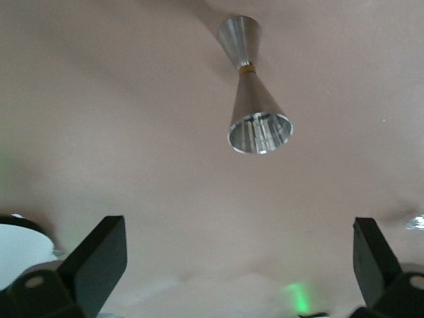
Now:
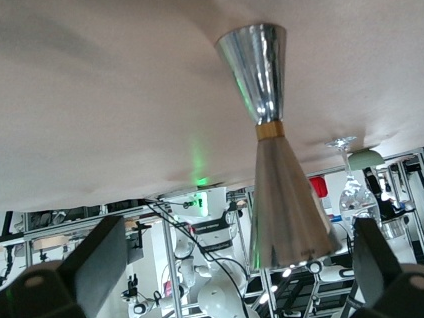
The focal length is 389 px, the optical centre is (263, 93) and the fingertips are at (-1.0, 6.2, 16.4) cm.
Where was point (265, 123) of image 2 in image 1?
[241, 67]
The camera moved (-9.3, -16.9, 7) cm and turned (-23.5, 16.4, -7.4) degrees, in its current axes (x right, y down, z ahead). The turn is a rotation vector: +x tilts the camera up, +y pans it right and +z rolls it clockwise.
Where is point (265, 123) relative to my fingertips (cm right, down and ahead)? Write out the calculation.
Same point in image 1: (241, 67)
Lens distortion: small
With the camera's turn undone = (241, 67) rotated by (23.5, -16.4, 7.4) degrees = (128, -128)
Disparity in y = -128 - 123 = -251 px
Pixels from centre = -128 - 93 = -221 px
Depth = (focal length * move down - pixels from centre * move ahead) / disparity = (389 * (-16.9) - (-221) * 7) / (-251) = (-6574.1 - (-1547)) / (-251) = -5027.1 / (-251) = 20.0 cm
Right of the camera = (x - centre x) * depth / focal length = (265 - 263) * 20.0 / 389 = 0.1 cm
Down from the camera = (y - centre y) * depth / focal length = (123 - 93) * 20.0 / 389 = 1.5 cm
Offset = (right, down, depth) - fingertips = (0.1, 1.5, 20.0) - (-1.0, 6.2, 16.4) = (1.1, -4.7, 3.6) cm
Between the fingers? no
